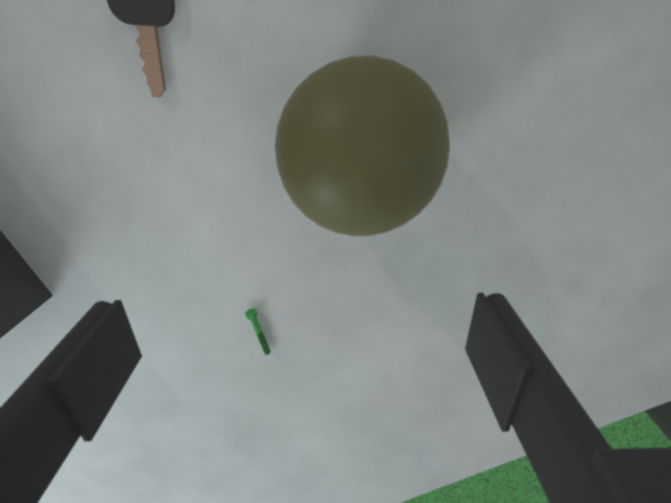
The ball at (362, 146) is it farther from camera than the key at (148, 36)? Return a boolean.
false
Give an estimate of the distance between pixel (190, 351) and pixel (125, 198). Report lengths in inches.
3.8 inches
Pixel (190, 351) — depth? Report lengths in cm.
21.9 centimetres
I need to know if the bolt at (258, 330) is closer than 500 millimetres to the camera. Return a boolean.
true
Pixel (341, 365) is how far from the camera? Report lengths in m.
0.222 metres
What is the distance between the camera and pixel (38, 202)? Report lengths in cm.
17.6 centimetres
